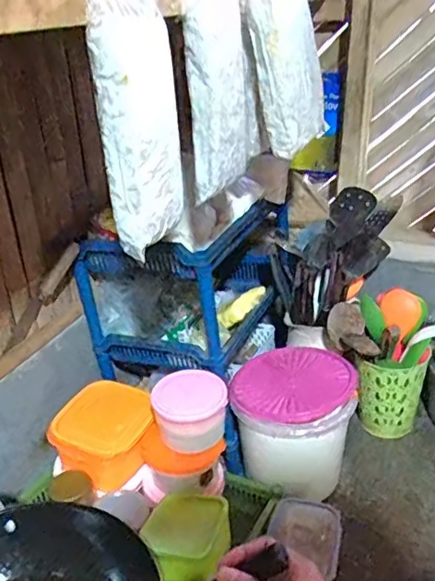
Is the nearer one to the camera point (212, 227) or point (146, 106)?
point (146, 106)

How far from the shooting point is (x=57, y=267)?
913 mm

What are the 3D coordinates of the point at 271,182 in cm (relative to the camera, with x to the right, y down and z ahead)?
(10.1, -20.2, 104.0)

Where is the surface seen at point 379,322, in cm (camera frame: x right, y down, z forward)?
(29.7, 5.8, 100.9)

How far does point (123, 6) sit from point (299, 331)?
0.703 m

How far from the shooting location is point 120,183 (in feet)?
1.663

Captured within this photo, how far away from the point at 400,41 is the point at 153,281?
24.49 inches

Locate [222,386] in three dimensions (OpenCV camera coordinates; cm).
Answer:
(0.8, 14.7, 84.7)

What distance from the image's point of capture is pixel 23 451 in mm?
906

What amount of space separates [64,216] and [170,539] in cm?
50.9

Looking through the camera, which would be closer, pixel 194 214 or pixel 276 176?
pixel 194 214

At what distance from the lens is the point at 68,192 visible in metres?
0.891

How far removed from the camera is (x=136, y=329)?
3.376ft

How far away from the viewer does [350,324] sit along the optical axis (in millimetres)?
1006

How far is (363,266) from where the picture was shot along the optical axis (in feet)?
3.455

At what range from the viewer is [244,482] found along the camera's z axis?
3.075 ft

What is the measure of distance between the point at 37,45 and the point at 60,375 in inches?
20.36

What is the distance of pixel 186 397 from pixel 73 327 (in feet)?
0.882

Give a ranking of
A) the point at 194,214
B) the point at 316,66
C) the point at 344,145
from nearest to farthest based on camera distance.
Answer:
the point at 316,66 < the point at 194,214 < the point at 344,145

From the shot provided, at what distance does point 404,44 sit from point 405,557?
87.3 centimetres

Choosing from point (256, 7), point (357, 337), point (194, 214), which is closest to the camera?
point (256, 7)

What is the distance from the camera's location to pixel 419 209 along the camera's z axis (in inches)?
44.60

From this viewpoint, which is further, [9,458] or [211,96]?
[9,458]
